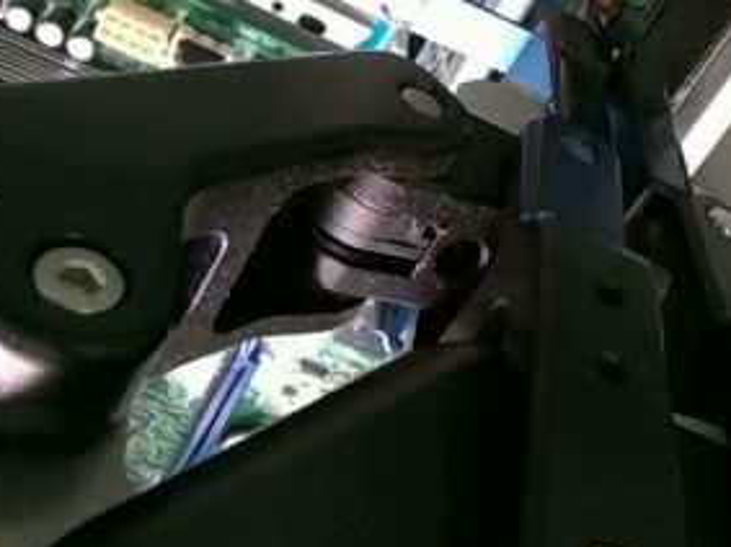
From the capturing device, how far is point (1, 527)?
0.235 ft

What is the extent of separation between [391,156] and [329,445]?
36 millimetres

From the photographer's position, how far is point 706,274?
11.2 centimetres

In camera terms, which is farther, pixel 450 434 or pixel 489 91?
pixel 489 91

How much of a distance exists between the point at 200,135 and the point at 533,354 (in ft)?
0.115

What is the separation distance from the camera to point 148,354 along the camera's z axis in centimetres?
7.4

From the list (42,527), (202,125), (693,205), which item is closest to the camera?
(42,527)

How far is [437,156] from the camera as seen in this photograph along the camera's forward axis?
0.354 ft

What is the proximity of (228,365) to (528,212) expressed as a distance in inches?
11.48

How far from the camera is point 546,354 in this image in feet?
0.272

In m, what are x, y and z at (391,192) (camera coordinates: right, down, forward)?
(0.003, -0.009, 0.107)

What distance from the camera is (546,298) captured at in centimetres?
8.9

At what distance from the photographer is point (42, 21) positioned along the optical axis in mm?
304

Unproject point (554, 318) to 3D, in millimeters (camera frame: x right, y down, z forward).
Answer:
(16, 4, 87)

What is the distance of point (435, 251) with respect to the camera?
11.3cm

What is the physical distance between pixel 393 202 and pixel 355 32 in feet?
0.707

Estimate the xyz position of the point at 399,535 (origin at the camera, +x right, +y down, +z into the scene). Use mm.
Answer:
(3, 18, 73)

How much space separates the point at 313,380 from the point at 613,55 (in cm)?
25.4

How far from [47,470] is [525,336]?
38 mm

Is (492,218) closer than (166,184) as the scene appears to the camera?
No

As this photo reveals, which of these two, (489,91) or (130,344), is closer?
(130,344)

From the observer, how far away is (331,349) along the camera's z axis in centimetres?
38.0

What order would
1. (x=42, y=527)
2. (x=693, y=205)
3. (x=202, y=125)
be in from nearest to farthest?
(x=42, y=527)
(x=202, y=125)
(x=693, y=205)
